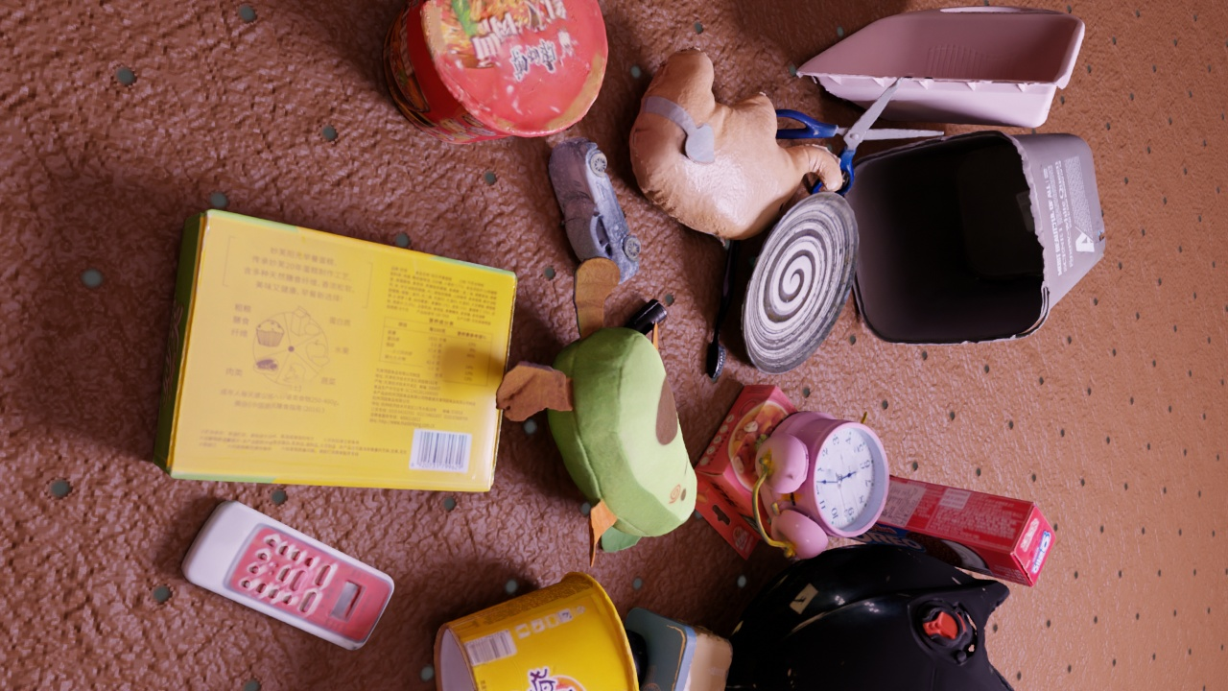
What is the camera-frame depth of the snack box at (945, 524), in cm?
83.2
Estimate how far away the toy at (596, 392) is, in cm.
67.3
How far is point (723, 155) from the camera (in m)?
0.732
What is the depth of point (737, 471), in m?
0.794
